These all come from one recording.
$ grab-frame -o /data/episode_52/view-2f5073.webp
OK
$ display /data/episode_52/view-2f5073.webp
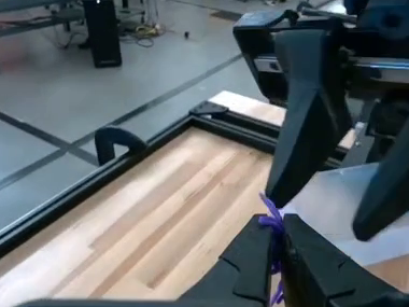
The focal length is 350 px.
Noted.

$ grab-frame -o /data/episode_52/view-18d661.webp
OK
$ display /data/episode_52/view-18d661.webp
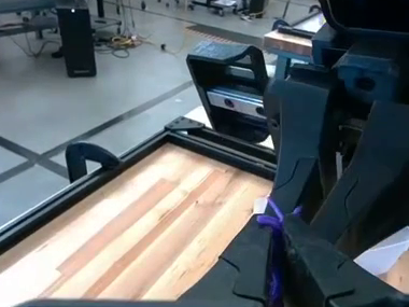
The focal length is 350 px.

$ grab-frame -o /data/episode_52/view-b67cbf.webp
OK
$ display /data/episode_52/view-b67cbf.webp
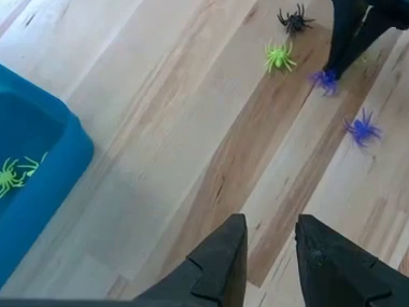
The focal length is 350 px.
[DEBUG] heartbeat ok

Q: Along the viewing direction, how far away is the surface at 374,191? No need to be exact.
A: 28 cm
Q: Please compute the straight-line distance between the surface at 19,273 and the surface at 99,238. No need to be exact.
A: 7 cm
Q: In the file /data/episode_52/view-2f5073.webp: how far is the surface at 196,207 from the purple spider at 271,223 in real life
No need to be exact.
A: 43 cm
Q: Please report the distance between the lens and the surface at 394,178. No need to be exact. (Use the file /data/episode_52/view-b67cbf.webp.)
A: 28 cm
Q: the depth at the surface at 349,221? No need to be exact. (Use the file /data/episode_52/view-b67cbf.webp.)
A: 27 cm
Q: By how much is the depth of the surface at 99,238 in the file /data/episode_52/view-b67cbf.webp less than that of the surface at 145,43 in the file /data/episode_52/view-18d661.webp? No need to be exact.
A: 421 cm
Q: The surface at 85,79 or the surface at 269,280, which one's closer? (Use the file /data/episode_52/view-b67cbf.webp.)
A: the surface at 269,280
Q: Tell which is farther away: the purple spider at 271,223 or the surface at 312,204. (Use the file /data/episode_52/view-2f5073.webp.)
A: the surface at 312,204
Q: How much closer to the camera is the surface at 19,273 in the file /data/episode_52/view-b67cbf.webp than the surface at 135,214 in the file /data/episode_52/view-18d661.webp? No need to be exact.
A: 24 cm
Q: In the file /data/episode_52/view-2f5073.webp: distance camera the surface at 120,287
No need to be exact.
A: 41 cm
